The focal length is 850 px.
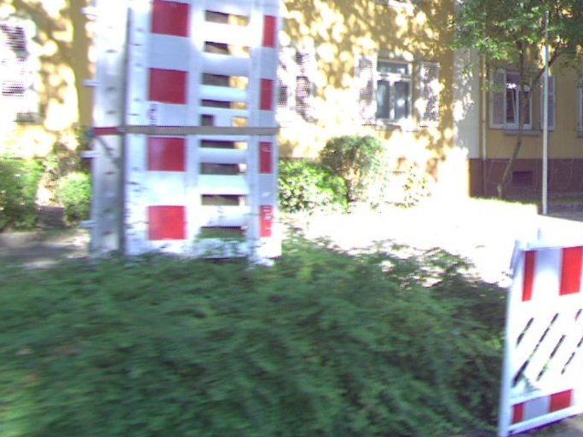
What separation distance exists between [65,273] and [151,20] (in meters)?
1.51

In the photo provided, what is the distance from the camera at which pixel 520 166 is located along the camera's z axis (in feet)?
75.0

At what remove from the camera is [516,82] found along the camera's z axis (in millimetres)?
22865

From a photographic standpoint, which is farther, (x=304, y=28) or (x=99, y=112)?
(x=304, y=28)

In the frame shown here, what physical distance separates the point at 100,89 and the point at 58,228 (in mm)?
984

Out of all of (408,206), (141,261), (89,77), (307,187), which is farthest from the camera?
(408,206)

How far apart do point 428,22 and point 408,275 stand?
12.6 metres

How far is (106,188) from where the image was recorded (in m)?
5.68

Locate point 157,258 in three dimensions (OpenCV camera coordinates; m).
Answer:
(-0.72, 0.21, 4.93)

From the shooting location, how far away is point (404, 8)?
67.2ft

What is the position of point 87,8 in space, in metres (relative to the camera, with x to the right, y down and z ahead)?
(-1.24, -1.26, 5.44)

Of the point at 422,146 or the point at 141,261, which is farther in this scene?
the point at 422,146

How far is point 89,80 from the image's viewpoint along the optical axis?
558cm

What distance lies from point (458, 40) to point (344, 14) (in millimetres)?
2816

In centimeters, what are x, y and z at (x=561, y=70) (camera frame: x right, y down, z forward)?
(783, -414, 2354)

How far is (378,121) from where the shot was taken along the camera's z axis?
20240mm

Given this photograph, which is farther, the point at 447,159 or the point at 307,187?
the point at 447,159

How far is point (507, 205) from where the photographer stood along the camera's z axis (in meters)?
18.1

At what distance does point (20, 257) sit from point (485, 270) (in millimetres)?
6418

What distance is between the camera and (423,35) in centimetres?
2085

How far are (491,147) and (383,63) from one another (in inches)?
154

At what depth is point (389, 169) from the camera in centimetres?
1715

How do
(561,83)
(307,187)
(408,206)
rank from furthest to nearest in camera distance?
(561,83) → (408,206) → (307,187)
